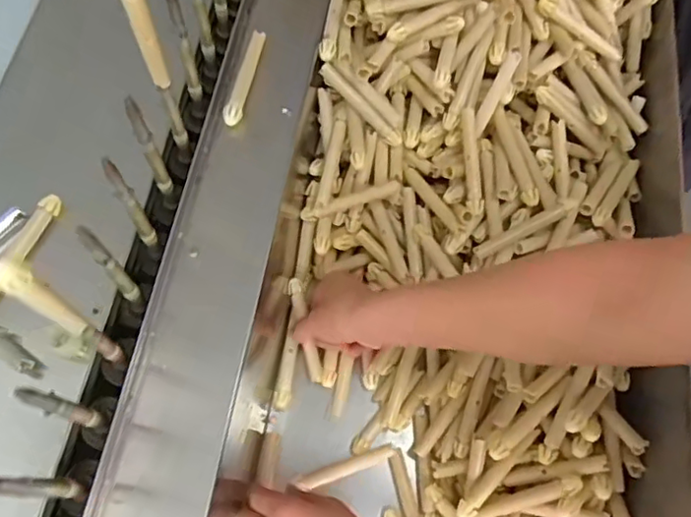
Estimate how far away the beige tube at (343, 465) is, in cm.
59.3
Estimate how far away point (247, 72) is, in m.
0.589
